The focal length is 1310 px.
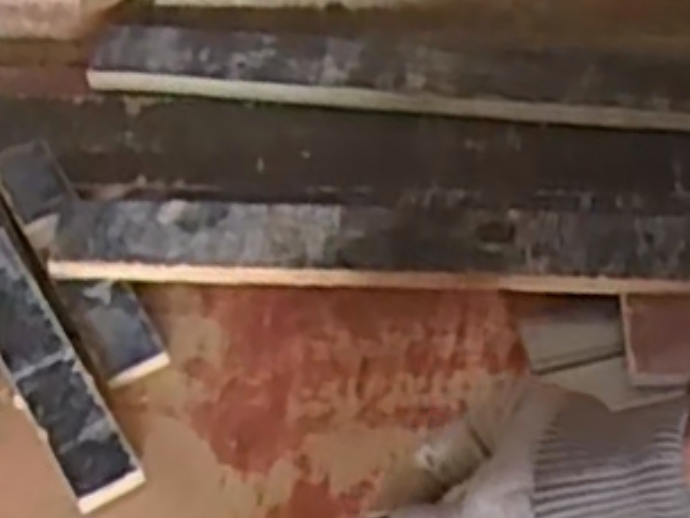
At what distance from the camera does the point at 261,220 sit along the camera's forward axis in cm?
68.2

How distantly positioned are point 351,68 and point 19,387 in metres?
0.272

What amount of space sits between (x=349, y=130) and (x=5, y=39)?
0.787ft

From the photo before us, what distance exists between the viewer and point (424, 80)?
778mm

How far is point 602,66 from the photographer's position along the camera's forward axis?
30.38 inches

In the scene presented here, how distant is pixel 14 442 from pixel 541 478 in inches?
11.24

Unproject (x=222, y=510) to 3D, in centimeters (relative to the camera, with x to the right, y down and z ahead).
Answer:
(-5.8, 11.9, 63.0)

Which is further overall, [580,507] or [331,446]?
[331,446]

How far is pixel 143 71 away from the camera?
784 mm

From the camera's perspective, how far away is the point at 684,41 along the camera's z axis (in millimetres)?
853

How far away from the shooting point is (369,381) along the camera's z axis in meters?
0.674

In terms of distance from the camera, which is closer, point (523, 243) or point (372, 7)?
point (523, 243)

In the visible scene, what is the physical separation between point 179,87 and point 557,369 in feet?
0.941

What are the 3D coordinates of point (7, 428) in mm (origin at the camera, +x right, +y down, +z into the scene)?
(-161, 81, 641)

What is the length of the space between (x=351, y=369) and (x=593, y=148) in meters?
0.207

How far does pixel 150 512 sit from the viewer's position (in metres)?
0.626

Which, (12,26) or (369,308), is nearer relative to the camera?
(369,308)

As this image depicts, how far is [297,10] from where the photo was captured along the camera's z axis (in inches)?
33.45

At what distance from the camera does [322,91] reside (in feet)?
2.551

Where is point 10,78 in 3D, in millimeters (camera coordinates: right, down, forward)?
(-204, -110, 815)

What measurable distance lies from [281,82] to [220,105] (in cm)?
4.0

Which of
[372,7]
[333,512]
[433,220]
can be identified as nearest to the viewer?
[333,512]

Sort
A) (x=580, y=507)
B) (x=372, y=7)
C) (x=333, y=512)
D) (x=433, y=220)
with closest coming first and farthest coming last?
1. (x=580, y=507)
2. (x=333, y=512)
3. (x=433, y=220)
4. (x=372, y=7)
